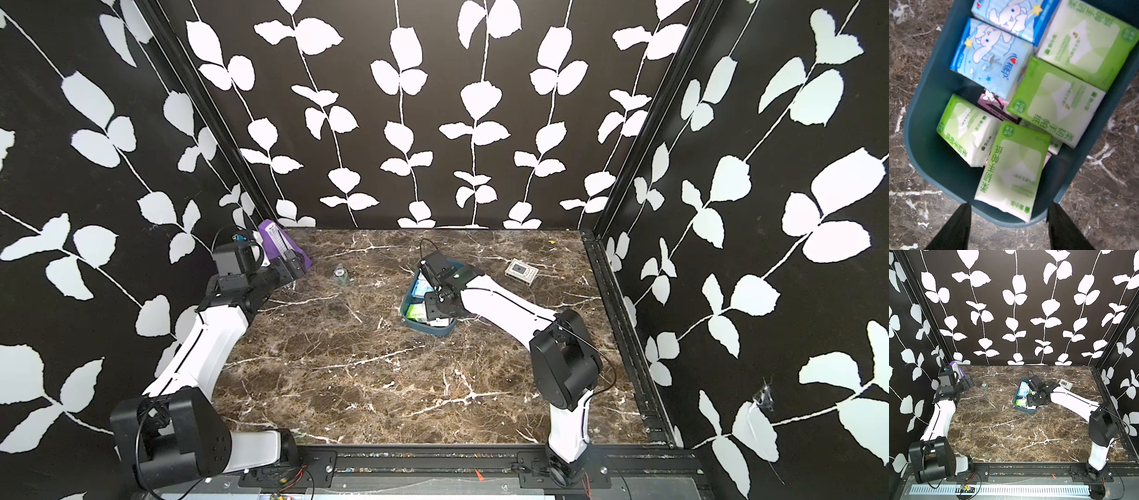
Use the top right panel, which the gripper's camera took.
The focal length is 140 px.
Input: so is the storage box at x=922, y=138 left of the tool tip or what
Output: Yep
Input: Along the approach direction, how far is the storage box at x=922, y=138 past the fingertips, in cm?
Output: 7 centimeters
